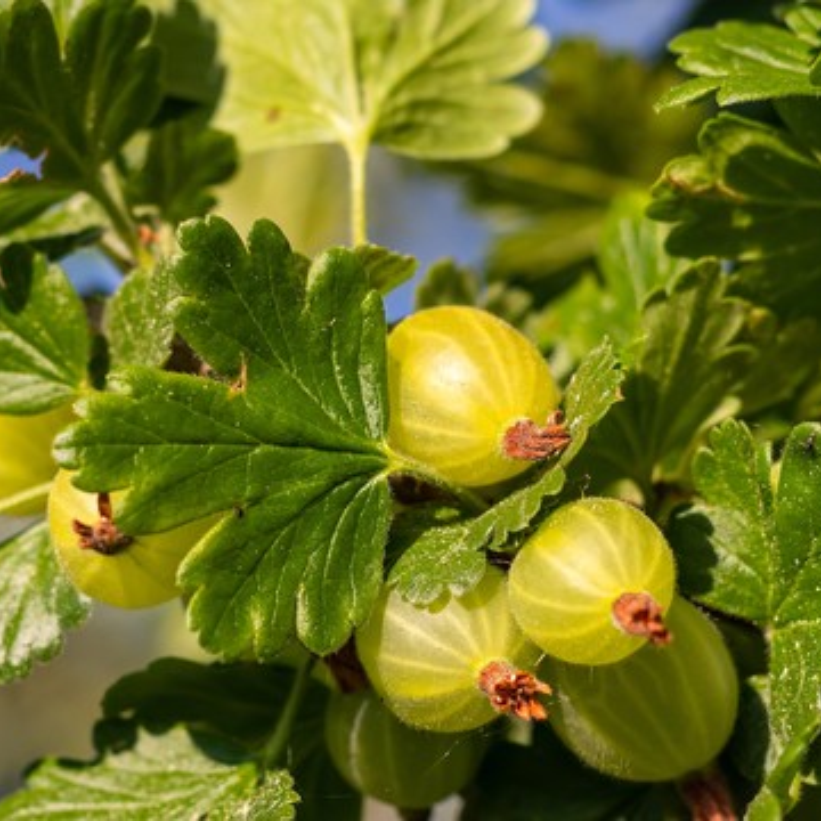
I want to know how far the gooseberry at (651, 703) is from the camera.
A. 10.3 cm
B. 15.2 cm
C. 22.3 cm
C
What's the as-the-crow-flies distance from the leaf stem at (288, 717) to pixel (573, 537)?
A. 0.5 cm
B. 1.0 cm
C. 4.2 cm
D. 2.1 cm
C
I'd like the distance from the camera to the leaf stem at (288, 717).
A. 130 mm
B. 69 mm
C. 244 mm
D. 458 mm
C
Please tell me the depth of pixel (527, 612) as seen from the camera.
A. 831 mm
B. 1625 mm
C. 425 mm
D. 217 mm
D
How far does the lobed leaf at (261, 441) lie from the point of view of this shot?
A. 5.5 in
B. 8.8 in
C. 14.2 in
B
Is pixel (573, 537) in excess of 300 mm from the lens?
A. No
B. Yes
A
